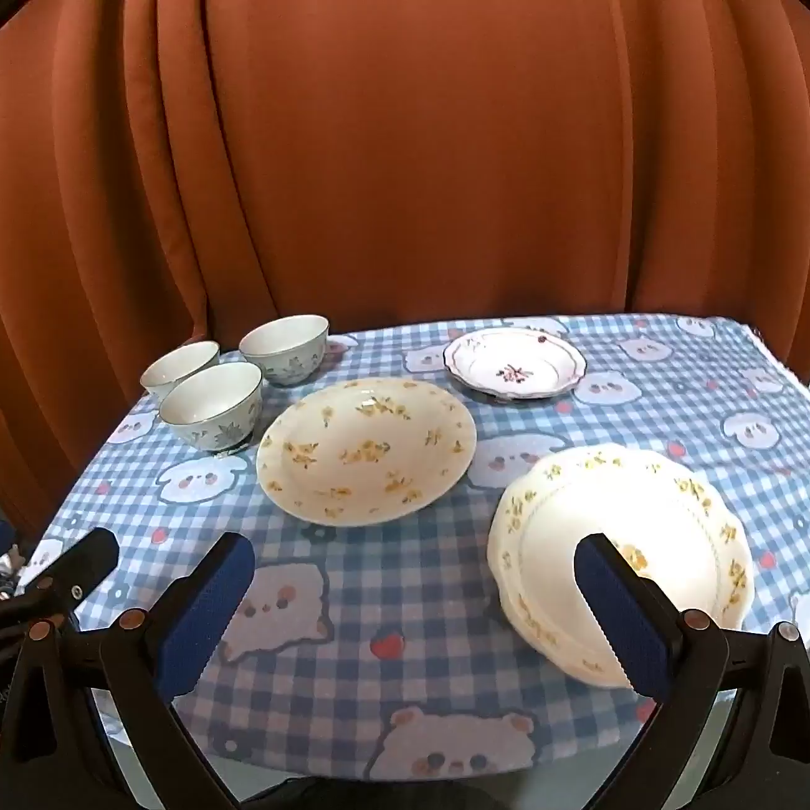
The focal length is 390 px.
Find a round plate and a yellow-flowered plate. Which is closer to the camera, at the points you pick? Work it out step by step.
Round plate: pixel (508, 361), depth ≈ 49.5 cm
Yellow-flowered plate: pixel (362, 451), depth ≈ 37.7 cm
Comparison: 37.7 < 49.5
Closer to the camera: yellow-flowered plate
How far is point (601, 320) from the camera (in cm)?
58.3
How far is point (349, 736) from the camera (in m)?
0.175
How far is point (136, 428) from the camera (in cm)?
46.0
